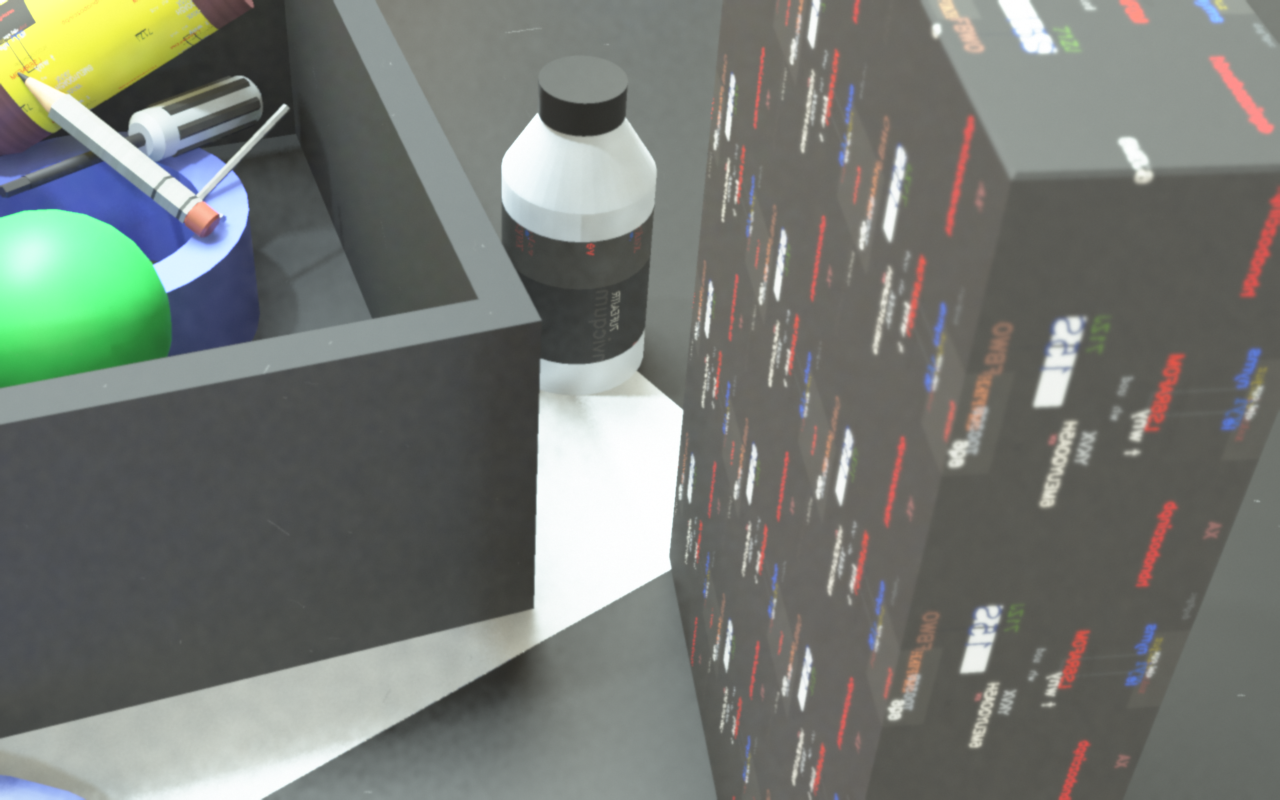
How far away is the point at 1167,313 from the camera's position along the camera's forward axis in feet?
0.889

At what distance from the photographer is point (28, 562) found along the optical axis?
47.9 centimetres

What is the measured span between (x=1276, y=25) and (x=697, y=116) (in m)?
0.314

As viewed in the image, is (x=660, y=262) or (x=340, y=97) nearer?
(x=340, y=97)

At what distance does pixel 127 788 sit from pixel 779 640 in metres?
0.209

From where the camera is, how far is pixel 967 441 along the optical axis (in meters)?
0.284

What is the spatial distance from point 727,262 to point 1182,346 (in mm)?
197

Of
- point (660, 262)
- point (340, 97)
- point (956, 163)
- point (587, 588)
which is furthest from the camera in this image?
point (660, 262)

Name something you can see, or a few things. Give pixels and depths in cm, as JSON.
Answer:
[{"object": "hex key", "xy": [244, 151], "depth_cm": 64.4}, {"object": "pencil", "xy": [125, 158], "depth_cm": 61.4}]

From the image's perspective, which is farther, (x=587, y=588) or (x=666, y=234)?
(x=666, y=234)

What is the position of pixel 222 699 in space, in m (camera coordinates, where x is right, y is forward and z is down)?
(-0.127, 0.535, 0.091)

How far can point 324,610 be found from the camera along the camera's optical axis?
534mm

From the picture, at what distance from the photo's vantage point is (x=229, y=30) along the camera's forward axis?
71.6 cm

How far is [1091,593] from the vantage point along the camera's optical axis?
314 millimetres

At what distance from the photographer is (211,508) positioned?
49.0 cm

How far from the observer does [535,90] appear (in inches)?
31.57

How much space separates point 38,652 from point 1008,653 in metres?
0.300

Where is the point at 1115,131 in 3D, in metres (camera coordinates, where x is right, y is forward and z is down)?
(0.070, 0.259, -0.039)
